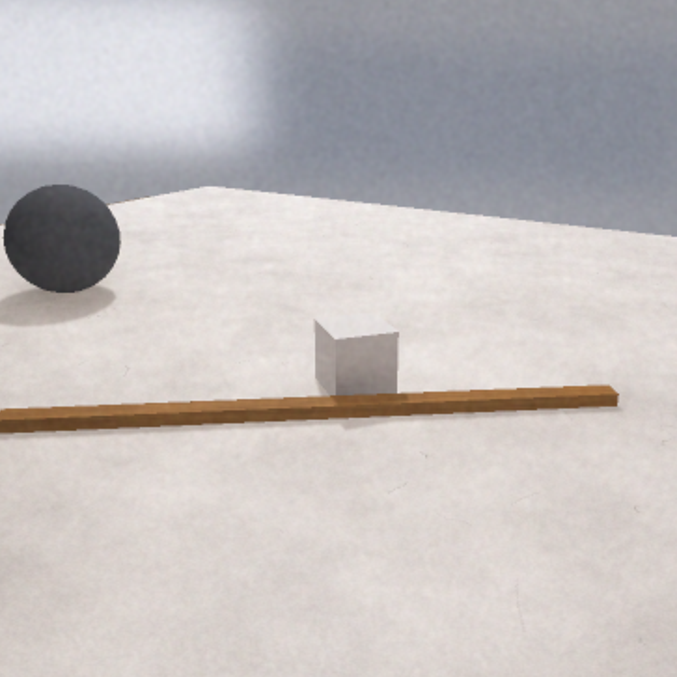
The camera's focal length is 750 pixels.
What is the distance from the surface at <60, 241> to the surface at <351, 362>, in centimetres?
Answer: 21.5
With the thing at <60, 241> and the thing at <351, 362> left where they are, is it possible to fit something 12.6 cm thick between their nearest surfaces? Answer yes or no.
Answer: yes
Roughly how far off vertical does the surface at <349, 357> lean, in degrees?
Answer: 0
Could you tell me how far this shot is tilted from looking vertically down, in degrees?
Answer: 70
